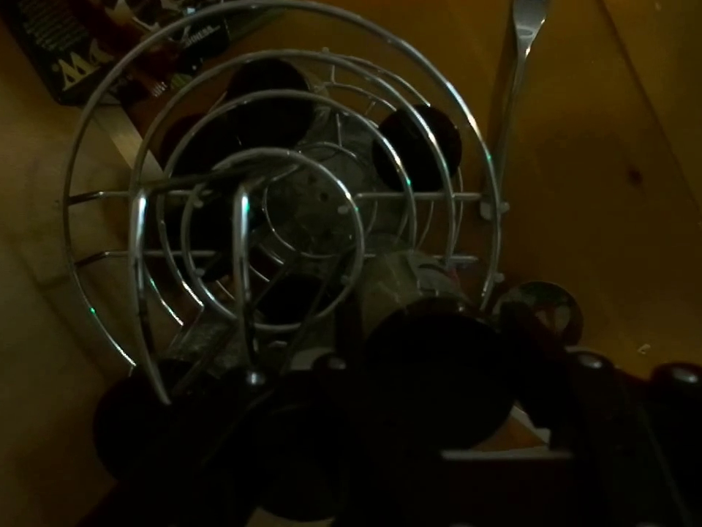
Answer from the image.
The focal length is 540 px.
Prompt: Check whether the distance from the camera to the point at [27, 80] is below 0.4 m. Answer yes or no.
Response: Yes.

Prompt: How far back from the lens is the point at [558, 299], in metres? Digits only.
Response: 0.372

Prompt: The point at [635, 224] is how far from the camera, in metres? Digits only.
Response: 0.372

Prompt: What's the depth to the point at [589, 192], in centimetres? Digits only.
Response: 37.0

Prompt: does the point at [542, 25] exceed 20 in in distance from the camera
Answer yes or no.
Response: No.

